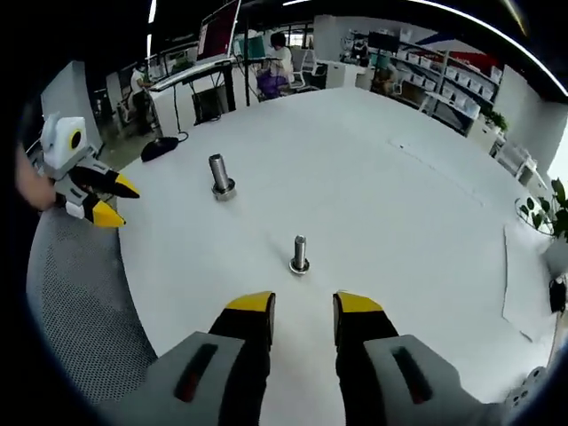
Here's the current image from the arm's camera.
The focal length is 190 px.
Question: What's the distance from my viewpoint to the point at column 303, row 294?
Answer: 7.2 inches

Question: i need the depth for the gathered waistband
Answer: I don't see any gathered waistband in this image.

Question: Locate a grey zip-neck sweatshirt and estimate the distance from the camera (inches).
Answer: I'd need a view that shows the grey zip-neck sweatshirt, and this one doesn't.

